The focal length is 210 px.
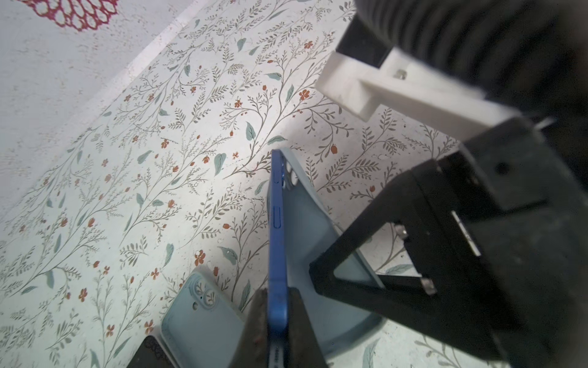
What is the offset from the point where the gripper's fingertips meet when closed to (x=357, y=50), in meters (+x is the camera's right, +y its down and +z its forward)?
(0.041, -0.111, 0.007)

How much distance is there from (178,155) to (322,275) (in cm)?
29.4

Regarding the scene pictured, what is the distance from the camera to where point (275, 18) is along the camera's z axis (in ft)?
1.217

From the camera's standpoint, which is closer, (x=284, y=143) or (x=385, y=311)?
(x=385, y=311)

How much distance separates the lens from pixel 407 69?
0.308ft

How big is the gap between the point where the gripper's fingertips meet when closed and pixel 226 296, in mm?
155

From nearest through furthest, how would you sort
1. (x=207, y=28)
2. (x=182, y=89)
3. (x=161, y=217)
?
(x=161, y=217) < (x=182, y=89) < (x=207, y=28)

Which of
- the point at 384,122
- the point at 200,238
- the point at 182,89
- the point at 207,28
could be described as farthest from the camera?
the point at 207,28

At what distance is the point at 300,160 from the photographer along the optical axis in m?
0.254

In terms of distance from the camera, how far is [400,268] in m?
0.183

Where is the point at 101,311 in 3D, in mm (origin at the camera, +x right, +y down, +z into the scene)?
(-233, 160, 274)

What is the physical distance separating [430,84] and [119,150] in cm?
47.0

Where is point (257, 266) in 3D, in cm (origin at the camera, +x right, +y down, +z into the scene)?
(-2.1, 8.6, 22.6)

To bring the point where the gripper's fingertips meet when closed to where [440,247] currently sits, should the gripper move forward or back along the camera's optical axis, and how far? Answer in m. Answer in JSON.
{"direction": "back", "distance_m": 0.020}

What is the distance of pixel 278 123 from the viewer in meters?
0.286

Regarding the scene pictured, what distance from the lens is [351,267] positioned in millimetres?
116

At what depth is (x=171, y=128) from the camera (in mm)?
360

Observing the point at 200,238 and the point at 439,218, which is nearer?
the point at 439,218

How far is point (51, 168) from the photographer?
45.1 cm

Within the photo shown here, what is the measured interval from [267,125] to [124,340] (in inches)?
12.13

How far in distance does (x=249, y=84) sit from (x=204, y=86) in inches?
3.79

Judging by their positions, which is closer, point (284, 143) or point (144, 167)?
point (284, 143)

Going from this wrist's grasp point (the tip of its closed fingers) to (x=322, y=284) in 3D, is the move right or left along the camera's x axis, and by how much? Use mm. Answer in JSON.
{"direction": "right", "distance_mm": 27}

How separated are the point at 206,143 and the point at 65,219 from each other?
0.980 ft

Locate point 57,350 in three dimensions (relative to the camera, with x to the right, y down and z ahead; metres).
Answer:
(-0.293, 0.212, 0.275)

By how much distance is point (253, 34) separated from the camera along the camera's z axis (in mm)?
377

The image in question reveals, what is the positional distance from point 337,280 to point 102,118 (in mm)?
567
